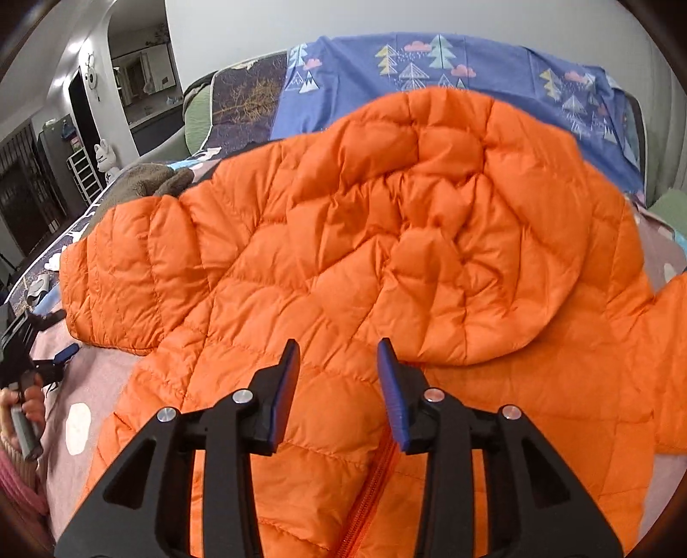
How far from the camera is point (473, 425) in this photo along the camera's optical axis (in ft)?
0.212

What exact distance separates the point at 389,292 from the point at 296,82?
1013 mm

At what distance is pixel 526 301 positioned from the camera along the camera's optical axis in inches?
5.88

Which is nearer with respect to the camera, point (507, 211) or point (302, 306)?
point (507, 211)

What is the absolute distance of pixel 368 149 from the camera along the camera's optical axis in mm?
172

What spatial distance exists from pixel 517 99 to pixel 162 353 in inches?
41.02

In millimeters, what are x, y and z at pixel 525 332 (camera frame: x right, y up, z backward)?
(126, -34, -146)

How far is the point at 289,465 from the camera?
0.127m

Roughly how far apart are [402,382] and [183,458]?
0.075 meters

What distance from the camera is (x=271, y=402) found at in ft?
0.248

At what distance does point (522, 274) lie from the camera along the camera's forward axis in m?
0.150

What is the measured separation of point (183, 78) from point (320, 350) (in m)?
1.838

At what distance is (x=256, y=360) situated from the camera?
182 mm

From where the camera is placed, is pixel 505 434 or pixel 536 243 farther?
pixel 536 243

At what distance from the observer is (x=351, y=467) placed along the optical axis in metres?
0.122

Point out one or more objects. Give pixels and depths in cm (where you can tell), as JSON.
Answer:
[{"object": "blue tree-print sheet", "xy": [430, 56]}, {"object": "hood", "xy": [473, 206], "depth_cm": 15.6}, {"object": "orange quilted hooded jacket", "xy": [387, 239], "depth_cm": 18.4}, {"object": "green cushion", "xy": [196, 116], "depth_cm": 103.7}, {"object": "brown fleece garment", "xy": [142, 185], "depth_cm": 32.6}]

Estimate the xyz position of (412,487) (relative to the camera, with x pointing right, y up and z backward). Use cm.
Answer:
(4.0, -11.3, -10.9)
